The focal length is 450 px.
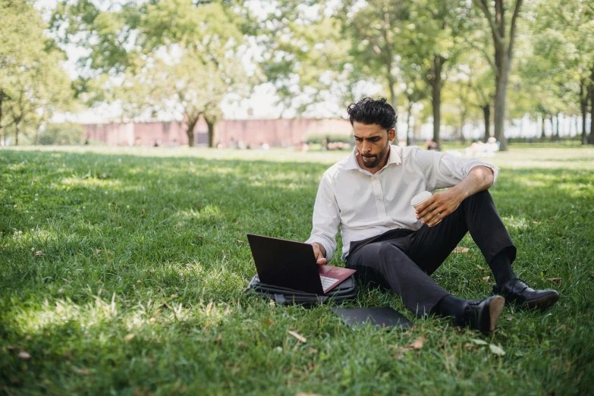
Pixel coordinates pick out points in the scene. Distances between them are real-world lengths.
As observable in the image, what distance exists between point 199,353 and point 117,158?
28.9 feet

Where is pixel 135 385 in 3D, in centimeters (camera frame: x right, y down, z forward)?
(-74, 86, 204)

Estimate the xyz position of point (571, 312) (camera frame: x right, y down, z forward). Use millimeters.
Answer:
(1854, 771, 3008)

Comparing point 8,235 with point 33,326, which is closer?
point 33,326

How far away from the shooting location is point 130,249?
4.06 metres

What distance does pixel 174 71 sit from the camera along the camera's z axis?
1065 inches

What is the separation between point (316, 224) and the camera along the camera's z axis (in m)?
3.57

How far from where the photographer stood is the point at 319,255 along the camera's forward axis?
3395 millimetres

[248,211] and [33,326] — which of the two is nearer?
[33,326]

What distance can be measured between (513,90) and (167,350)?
48.1m

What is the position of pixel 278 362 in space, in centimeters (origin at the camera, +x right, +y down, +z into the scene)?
(-9, 85, 230)

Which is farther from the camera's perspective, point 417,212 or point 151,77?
point 151,77

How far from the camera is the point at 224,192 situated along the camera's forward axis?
7066 mm

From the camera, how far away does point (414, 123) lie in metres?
60.9

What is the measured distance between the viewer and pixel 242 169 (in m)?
9.97

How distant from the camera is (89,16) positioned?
2886cm

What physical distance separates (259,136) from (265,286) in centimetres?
5479

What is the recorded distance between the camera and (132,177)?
750cm

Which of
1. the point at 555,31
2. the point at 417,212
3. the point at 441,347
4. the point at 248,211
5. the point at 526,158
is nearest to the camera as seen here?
the point at 441,347

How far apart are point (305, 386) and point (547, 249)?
3516 millimetres

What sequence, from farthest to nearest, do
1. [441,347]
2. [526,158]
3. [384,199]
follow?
[526,158] > [384,199] > [441,347]

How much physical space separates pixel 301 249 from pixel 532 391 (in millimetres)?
1422

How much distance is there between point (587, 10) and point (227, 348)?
20.9 metres
